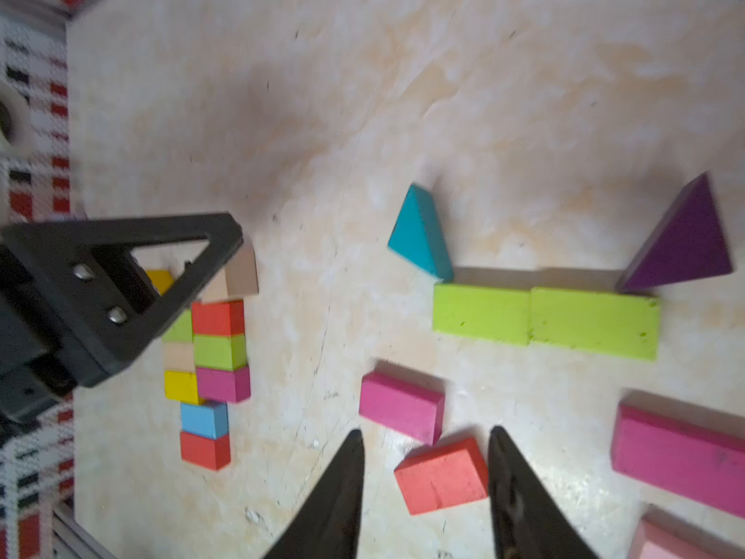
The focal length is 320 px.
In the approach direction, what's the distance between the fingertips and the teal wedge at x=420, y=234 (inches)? about 5 in
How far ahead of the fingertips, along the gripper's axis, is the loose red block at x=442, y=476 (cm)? about 7 cm
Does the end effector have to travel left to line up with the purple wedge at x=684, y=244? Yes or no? no
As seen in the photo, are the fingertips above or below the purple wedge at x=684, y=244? below
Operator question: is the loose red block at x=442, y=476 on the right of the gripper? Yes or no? yes
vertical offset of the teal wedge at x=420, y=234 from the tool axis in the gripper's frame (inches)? up 1 in
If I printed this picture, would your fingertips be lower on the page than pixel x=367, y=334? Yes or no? yes
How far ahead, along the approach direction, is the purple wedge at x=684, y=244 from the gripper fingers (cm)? about 6 cm
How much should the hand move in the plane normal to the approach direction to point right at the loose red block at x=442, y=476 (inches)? right 1 in, down 4 in
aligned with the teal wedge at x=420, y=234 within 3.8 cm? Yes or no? yes
